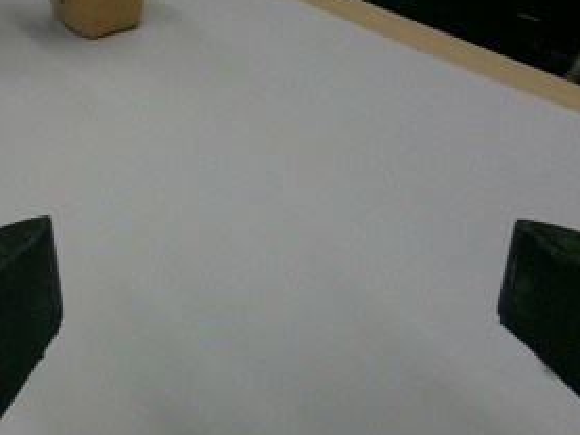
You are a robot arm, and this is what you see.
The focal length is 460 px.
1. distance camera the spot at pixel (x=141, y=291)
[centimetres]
Its depth is about 19.6 cm.
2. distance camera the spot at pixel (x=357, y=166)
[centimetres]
Its depth is about 27.3 cm.
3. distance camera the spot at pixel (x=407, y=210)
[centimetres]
Its depth is about 25.2 cm.
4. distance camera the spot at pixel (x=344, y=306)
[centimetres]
Its depth is about 20.4 cm.
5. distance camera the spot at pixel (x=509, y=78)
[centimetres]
Its depth is about 40.5 cm.
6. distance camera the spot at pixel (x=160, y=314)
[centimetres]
Its depth is about 18.9 cm.
